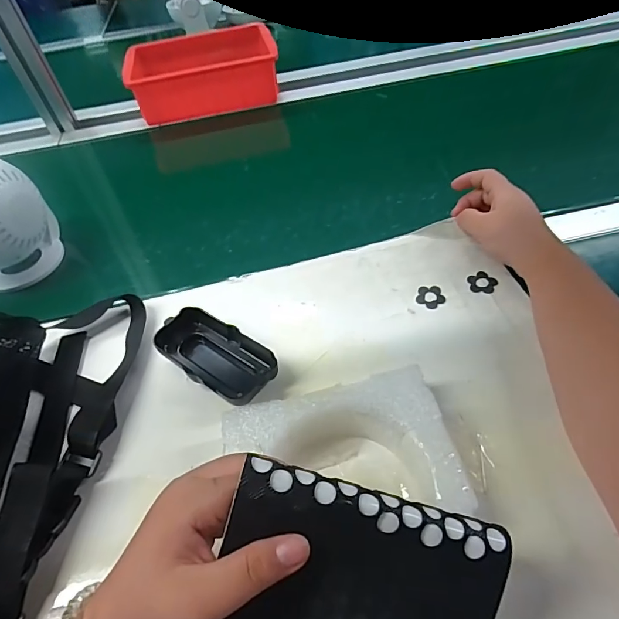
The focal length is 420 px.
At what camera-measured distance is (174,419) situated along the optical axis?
35.2 cm

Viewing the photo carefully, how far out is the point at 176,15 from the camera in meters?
0.902

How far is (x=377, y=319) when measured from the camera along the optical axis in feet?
1.284

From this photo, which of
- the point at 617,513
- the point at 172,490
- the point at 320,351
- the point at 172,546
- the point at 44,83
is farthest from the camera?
the point at 44,83

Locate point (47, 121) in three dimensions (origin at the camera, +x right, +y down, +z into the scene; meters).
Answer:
(-0.437, -0.313, 0.707)

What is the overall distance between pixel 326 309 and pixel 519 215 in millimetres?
192

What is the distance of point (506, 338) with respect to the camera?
1.178 ft

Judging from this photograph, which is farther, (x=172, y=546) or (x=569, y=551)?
(x=569, y=551)

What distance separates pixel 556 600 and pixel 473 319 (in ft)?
0.680

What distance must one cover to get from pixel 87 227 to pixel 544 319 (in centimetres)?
75.3

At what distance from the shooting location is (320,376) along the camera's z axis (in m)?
0.356

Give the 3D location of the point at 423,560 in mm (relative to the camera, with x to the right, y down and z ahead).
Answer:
(55, 120, 203)

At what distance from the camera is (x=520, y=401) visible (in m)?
0.321

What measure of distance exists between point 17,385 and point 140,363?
0.097m

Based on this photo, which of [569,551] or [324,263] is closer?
[569,551]

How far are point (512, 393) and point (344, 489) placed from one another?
18.7 cm

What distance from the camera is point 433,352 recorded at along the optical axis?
1.181ft

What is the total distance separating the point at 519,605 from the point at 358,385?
0.508 feet

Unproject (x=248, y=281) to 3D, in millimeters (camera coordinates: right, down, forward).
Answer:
(-63, -29, 434)

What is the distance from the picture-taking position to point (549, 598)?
0.791 feet

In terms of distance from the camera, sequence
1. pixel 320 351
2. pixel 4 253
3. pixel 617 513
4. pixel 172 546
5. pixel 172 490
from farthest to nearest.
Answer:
1. pixel 4 253
2. pixel 320 351
3. pixel 617 513
4. pixel 172 490
5. pixel 172 546

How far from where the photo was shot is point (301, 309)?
403 mm

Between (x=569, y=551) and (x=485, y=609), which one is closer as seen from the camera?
(x=485, y=609)
